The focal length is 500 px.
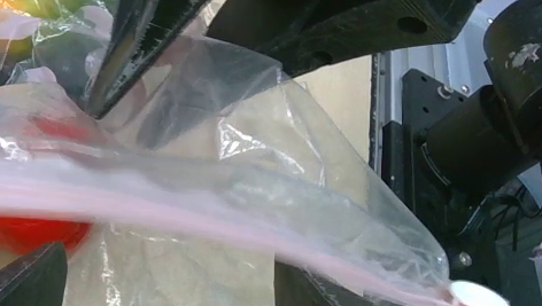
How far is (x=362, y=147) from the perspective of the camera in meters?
0.384

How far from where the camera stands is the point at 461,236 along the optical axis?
1.190 ft

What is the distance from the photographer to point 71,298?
0.213 meters

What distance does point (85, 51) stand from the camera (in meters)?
0.223

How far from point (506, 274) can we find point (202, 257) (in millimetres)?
228

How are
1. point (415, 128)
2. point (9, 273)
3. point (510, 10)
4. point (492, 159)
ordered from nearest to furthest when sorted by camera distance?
point (9, 273) < point (510, 10) < point (492, 159) < point (415, 128)

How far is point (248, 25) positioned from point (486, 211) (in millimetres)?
278

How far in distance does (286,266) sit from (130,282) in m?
0.131

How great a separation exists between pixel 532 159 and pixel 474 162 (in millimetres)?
33

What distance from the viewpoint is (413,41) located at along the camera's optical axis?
0.486ft

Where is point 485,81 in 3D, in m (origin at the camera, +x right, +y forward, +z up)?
(0.207, 0.529, 0.069)

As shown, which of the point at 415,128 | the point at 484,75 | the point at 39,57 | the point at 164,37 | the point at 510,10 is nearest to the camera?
the point at 164,37

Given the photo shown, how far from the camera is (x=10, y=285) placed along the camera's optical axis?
9.9 cm

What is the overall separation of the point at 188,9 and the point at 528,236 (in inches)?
13.94

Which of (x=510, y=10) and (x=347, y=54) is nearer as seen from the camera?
(x=347, y=54)

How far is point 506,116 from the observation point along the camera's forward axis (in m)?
0.338

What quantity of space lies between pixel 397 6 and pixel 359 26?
13mm

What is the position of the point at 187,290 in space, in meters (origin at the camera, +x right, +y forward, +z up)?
(-0.042, 0.246, -0.070)

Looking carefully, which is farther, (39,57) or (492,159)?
(492,159)

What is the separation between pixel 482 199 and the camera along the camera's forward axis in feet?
1.258

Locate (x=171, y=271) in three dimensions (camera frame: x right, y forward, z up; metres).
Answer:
(-0.051, 0.247, -0.060)

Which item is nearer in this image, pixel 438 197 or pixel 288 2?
pixel 288 2

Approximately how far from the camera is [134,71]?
15.6 centimetres
